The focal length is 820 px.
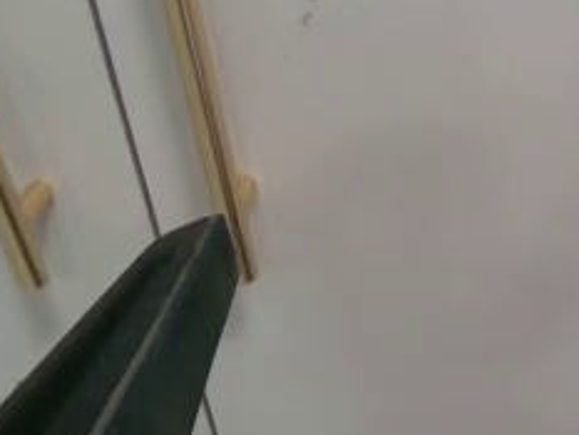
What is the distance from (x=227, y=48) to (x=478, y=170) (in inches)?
3.73

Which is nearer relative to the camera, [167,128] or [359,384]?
[167,128]

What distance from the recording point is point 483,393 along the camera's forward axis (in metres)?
0.350

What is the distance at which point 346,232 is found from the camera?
312 mm

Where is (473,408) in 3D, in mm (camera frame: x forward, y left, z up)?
(355, -82, -87)

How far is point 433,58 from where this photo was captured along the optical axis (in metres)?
0.269

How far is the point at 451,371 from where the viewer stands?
0.344m

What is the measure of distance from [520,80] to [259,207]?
106 mm

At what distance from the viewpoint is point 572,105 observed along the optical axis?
270mm

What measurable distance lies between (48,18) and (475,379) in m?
0.213

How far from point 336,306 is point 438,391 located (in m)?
0.064

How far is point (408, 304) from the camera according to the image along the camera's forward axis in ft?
1.073

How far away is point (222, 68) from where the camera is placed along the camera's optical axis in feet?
0.927

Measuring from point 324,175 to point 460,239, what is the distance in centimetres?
5.7

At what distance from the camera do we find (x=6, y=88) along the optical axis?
0.298 metres

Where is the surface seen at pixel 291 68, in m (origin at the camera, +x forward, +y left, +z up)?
(0.278, -0.002, 0.049)

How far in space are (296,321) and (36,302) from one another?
4.01 inches

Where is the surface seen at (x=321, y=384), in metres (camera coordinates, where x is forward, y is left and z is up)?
(0.357, -0.015, -0.073)

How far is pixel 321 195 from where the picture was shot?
0.998 feet
